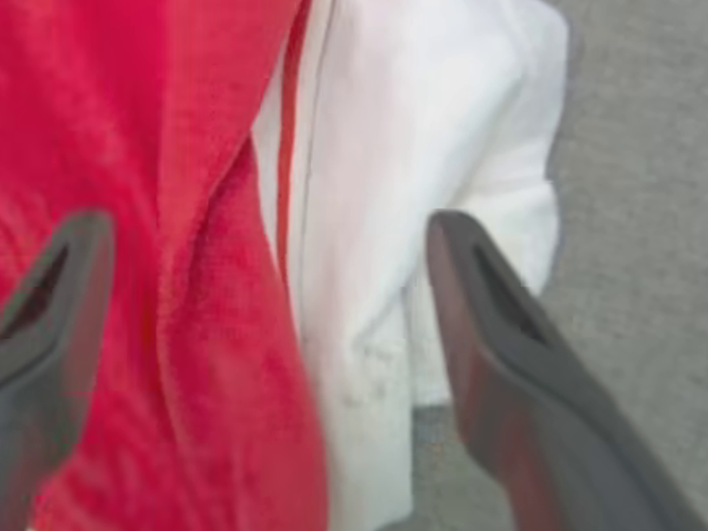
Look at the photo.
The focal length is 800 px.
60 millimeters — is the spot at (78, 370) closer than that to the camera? no
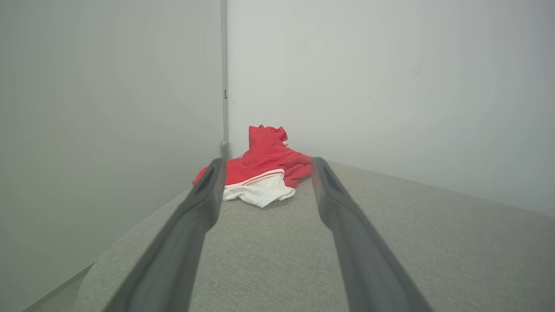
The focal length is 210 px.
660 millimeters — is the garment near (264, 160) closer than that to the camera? yes
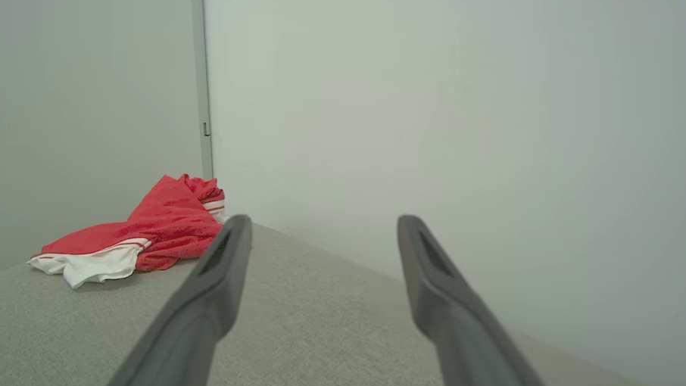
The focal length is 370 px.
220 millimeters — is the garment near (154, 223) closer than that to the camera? no
